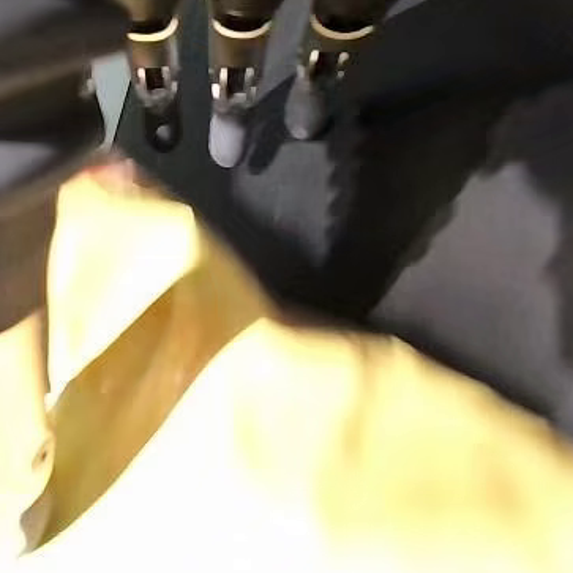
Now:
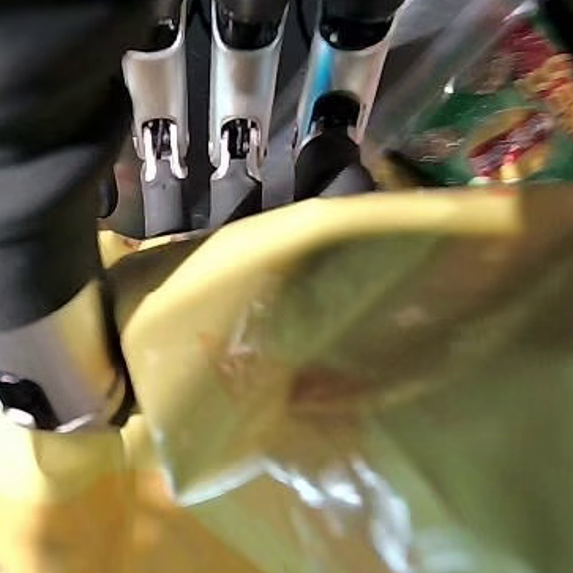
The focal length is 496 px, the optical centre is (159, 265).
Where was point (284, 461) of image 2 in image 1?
out of view
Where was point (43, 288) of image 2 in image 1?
on the gripper
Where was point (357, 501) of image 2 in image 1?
out of view
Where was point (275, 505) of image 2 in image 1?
out of view
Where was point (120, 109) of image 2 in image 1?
on the gripper
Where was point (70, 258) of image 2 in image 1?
on the gripper
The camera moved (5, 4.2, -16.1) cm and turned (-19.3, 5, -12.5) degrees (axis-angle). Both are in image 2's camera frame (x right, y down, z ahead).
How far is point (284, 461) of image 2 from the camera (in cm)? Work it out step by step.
Same point in image 1: out of view, so can't triangulate
Estimated depth: about 9.4 cm
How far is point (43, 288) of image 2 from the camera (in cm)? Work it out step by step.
Same point in image 1: it moves with the camera, so can't triangulate
Estimated depth: about 9.2 cm
